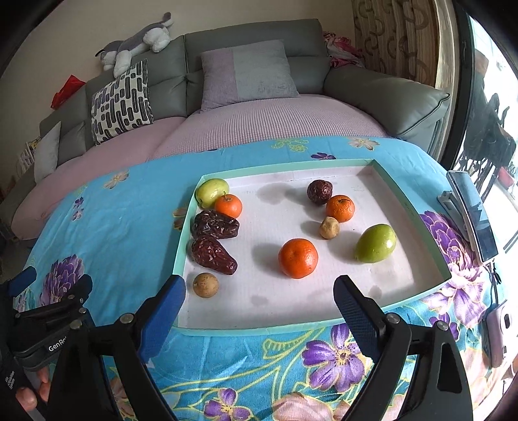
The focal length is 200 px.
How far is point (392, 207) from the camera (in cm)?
24.2
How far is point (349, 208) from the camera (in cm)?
22.2
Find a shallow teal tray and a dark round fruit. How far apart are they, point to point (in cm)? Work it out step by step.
Shallow teal tray: at (411, 207), depth ≈ 20.6 cm
Dark round fruit: at (319, 191), depth ≈ 24.6 cm
Gap in the image plane ≈ 12.7 cm
Depth gap = 24.6 − 20.6 = 4.0 cm
Total distance = √(gap in the image plane² + depth gap²) = √(12.7² + 4.0²) = 13.3 cm
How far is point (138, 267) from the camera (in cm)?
22.6
